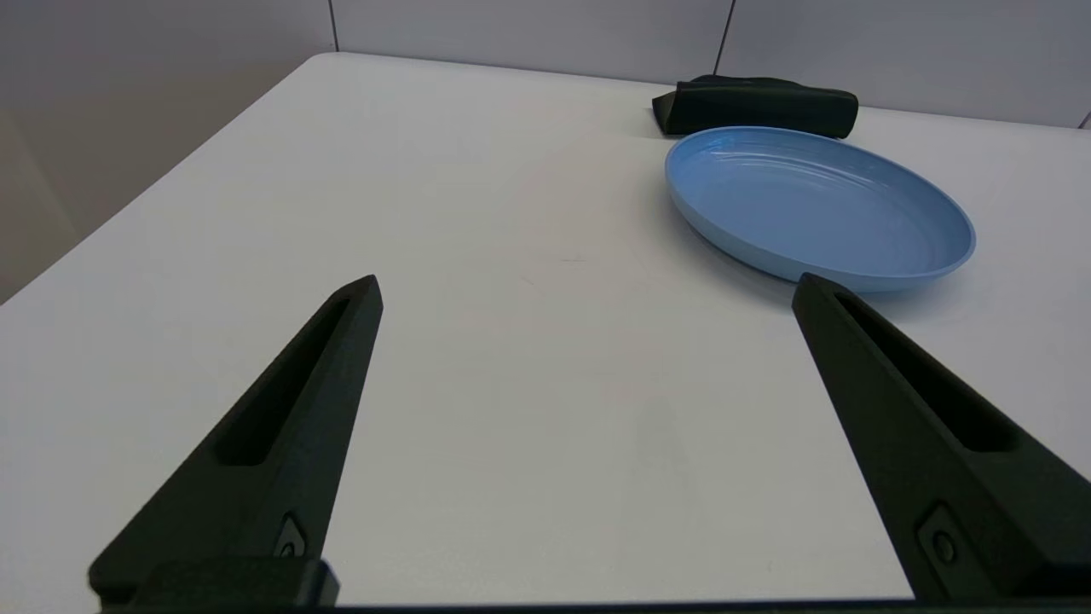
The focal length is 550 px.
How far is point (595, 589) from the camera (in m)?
0.190
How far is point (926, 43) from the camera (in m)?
0.545
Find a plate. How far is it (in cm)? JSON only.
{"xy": [797, 201], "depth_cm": 40.0}
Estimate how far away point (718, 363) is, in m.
0.276
